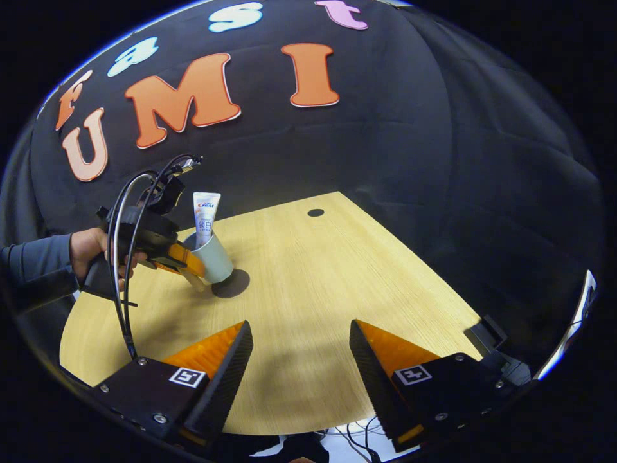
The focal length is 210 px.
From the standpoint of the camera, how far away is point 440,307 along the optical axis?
0.258m

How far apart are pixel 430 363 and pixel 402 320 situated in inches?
8.69

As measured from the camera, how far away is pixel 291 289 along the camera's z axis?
1.181ft

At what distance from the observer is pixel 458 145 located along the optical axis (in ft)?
1.571

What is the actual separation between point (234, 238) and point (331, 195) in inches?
14.20

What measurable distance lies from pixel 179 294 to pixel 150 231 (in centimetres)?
26.5

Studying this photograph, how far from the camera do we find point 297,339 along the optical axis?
26.4 cm

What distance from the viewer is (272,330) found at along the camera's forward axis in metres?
0.283

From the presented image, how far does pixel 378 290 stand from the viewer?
1.057 ft

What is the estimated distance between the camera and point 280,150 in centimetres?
56.8

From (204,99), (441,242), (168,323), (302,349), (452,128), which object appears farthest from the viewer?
(441,242)

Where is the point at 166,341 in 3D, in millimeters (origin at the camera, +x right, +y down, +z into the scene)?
(-261, 232, 260)

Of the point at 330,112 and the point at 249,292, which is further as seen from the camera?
the point at 330,112

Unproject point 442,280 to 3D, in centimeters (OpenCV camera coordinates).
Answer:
(24.2, 9.7, 30.2)

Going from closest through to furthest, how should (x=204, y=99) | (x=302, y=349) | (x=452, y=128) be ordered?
(x=302, y=349)
(x=204, y=99)
(x=452, y=128)

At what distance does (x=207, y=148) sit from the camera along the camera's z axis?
49.9cm

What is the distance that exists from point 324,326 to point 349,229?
0.961ft

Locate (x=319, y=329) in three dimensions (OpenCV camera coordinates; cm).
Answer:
(1.9, 16.5, 27.4)

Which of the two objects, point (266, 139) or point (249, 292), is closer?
point (249, 292)

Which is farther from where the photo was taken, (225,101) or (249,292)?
(225,101)

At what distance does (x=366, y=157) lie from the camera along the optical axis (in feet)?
2.127

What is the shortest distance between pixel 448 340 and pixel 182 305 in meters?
0.488

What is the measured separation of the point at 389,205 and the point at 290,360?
677mm
